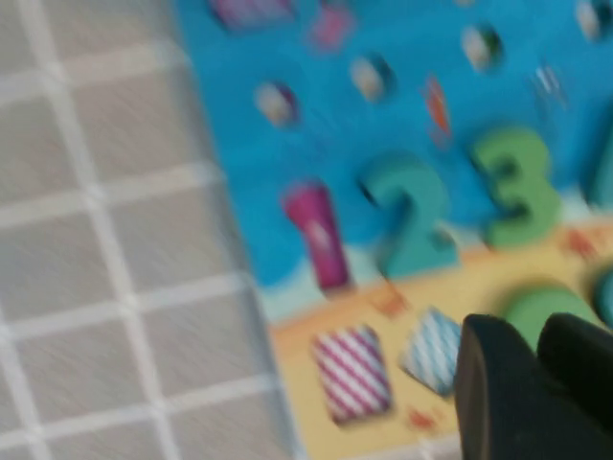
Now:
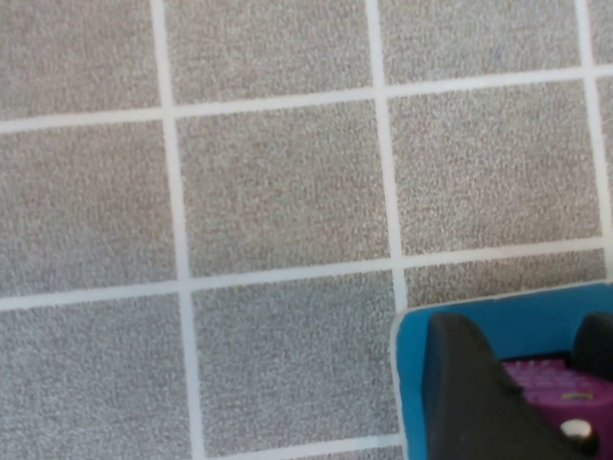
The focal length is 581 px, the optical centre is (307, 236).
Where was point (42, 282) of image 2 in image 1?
out of view
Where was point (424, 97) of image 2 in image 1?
out of view
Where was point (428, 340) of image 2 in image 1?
on the gripper
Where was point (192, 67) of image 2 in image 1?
out of view
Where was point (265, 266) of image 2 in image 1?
out of view
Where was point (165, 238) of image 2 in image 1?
out of view
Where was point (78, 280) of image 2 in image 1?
out of view
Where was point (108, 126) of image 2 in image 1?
out of view
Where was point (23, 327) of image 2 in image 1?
out of view
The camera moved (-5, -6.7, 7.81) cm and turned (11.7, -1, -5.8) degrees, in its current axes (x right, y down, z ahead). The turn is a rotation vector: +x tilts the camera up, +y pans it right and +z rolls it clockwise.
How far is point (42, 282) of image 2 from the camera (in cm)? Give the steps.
Same point in image 1: out of view, so can't triangulate
Depth ~ 13.6 cm
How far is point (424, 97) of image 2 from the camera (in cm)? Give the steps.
Same point in image 1: out of view, so can't triangulate
Depth ~ 14.0 cm
